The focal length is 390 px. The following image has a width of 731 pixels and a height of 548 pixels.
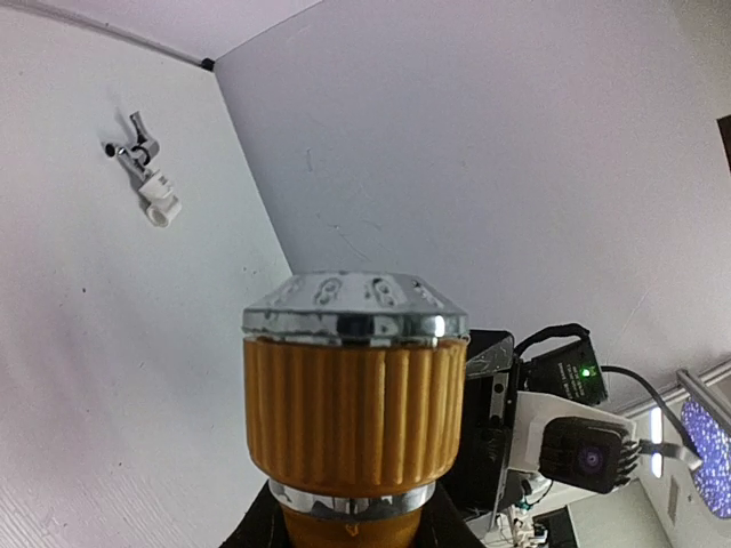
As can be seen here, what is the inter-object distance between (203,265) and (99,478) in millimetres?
318

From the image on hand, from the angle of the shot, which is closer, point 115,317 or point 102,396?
point 102,396

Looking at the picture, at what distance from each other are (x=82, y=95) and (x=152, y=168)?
0.140 m

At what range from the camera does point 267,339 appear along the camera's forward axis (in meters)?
0.060

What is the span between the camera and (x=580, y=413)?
18.2cm

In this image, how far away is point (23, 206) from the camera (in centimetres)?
26.3

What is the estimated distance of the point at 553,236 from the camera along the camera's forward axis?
0.667 m

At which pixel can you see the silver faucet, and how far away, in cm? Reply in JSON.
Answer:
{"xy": [139, 143], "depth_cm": 42.6}

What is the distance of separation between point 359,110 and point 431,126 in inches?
5.48

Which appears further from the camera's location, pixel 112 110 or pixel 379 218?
pixel 379 218

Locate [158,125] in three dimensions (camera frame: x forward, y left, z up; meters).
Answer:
(0.494, 0.290, 0.208)

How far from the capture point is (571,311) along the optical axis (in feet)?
2.253

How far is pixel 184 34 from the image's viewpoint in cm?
58.1

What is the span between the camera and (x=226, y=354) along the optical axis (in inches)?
19.23

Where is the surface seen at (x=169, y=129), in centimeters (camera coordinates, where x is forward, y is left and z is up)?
(51.6, 28.1, 20.7)

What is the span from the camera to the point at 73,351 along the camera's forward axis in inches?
10.96

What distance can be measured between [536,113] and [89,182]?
0.707m

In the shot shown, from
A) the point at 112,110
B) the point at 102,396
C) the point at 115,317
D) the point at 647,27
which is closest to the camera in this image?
the point at 102,396
